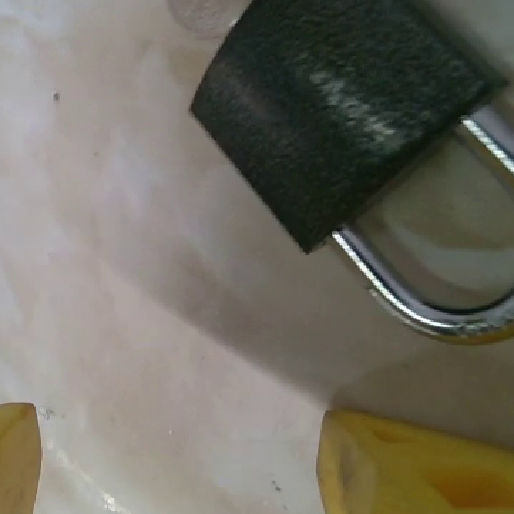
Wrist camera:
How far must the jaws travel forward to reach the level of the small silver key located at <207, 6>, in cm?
3 centimeters.
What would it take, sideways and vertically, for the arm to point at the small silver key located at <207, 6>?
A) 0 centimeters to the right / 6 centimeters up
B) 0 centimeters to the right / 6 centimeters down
A) 0 centimeters to the right / 6 centimeters up
